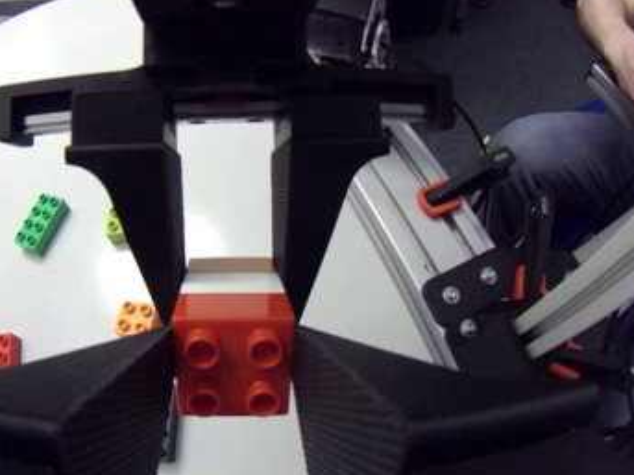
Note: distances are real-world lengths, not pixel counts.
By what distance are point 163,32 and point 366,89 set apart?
0.228 ft

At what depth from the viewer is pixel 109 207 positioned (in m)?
0.36

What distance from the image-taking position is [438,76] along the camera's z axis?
0.459ft

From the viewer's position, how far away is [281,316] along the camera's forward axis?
102mm

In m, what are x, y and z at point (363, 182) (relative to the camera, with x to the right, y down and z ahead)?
(0.042, -0.048, 0.369)

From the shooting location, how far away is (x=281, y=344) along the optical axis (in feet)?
0.34

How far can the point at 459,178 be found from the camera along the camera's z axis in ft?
1.13

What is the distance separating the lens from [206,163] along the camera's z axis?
42.1 centimetres

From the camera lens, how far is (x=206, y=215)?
0.39m

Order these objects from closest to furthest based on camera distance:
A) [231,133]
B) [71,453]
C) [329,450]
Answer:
[71,453]
[329,450]
[231,133]

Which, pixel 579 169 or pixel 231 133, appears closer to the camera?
pixel 231 133

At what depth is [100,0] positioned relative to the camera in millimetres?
605

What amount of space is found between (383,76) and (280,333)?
0.09 m

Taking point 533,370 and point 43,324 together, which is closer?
point 533,370

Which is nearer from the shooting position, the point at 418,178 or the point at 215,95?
the point at 215,95

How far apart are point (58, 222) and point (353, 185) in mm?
298

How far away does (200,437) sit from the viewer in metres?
0.29

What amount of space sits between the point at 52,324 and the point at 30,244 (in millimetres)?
85

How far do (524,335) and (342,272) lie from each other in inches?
6.70

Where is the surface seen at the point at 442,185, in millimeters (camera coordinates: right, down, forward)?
(109, -43, 347)

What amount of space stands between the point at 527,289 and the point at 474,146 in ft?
4.03

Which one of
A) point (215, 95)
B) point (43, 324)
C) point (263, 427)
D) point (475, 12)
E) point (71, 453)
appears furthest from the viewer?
point (475, 12)

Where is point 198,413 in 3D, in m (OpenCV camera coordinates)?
(-0.030, 0.047, 0.102)
